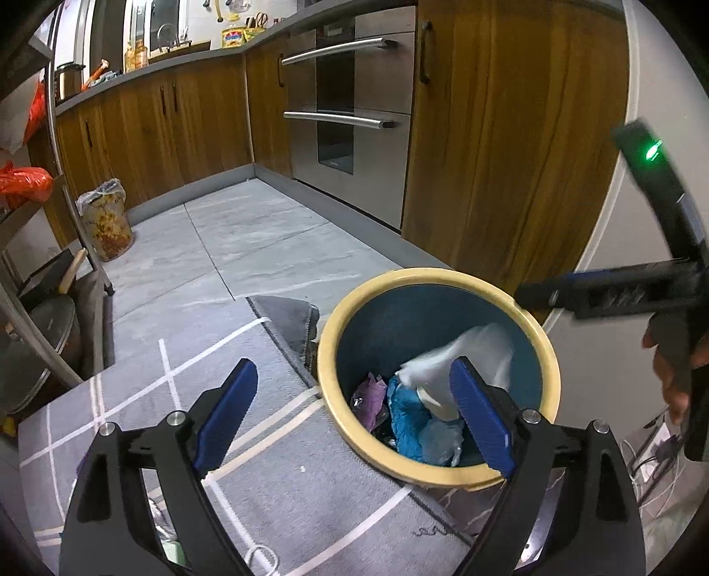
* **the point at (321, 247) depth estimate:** 86 cm
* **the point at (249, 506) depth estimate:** 16 cm
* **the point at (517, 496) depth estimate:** 4 cm
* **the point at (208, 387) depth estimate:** 25 cm
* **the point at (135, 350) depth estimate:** 53 cm
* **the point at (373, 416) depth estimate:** 36 cm
